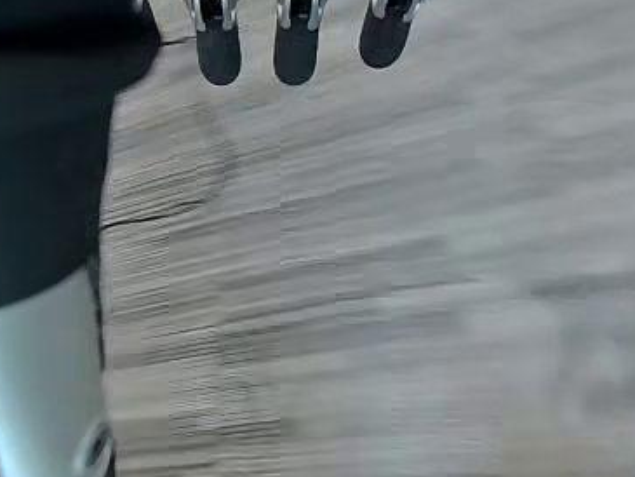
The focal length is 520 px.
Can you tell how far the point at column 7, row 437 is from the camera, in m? From the lens, the point at column 7, row 437 is about 0.065 m away.
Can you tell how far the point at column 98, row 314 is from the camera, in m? From the lens, the point at column 98, row 314 is about 0.077 m away.
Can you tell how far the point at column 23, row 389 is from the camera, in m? From the lens, the point at column 23, row 389 is about 0.063 m away.
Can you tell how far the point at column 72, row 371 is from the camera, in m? From the lens, the point at column 72, row 371 is about 0.069 m away.
